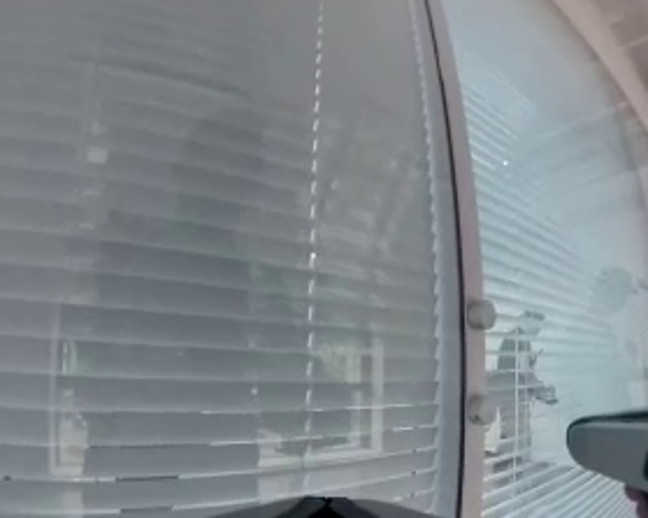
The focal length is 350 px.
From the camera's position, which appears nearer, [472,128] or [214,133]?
[214,133]

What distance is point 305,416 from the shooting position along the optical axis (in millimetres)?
247

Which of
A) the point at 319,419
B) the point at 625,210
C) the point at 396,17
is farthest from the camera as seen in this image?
the point at 625,210

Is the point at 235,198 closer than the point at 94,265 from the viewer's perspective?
No

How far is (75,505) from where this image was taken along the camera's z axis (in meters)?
0.152

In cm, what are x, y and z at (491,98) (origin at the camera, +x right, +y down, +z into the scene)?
(24.4, -24.6, 49.1)

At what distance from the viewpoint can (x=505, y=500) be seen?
322 mm

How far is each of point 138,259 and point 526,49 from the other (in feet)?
2.626

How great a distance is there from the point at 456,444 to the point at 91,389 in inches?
12.77

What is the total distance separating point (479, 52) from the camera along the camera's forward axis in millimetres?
515

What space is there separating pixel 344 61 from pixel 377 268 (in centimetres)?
22.3

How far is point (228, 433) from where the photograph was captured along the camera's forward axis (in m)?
0.217

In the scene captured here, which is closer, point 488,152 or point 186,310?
point 186,310

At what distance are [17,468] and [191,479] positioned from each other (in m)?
0.112

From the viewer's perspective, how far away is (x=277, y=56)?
316 millimetres

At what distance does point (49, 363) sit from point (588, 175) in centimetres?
88.9

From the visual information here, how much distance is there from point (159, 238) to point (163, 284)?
3.3 centimetres

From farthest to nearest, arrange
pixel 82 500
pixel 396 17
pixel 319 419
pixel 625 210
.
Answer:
pixel 625 210
pixel 396 17
pixel 319 419
pixel 82 500

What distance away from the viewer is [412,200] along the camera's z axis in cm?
35.7

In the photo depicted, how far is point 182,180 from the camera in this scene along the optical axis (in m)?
0.249

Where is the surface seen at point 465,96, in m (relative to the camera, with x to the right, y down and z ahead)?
(0.186, -0.224, 0.450)

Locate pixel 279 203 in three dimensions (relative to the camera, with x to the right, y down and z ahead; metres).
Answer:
(-0.035, -0.045, 0.285)

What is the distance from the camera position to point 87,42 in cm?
22.8
